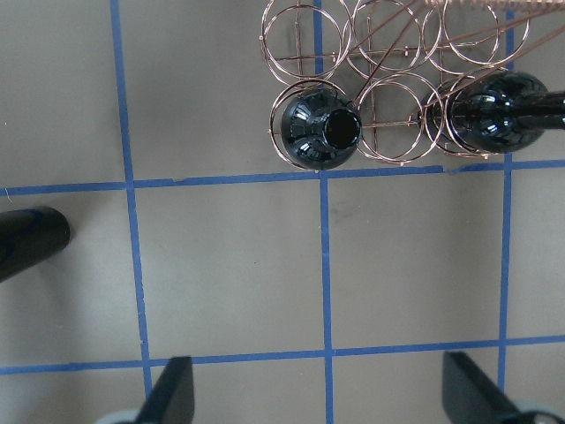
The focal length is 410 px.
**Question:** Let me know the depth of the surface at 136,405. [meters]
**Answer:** 0.553 m

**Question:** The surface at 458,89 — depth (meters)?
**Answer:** 0.376 m

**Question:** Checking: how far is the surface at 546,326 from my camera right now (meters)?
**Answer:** 0.554 m

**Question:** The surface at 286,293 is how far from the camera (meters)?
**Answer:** 0.538 m

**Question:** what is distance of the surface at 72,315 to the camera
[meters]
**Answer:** 0.534 m

